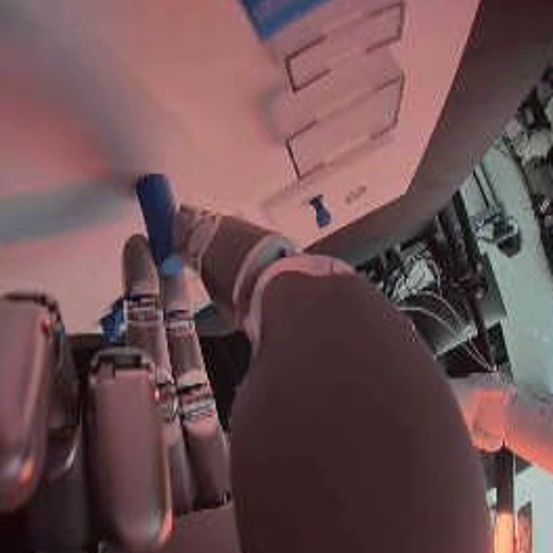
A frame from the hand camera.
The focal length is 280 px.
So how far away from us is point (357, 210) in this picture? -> Approx. 0.335 m
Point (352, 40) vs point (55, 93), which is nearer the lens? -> Point (55, 93)
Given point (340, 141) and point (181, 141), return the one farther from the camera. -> Point (340, 141)
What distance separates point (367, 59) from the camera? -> Approx. 0.119 m
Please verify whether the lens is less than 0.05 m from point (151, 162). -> No
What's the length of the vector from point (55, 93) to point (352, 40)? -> Approx. 0.116 m
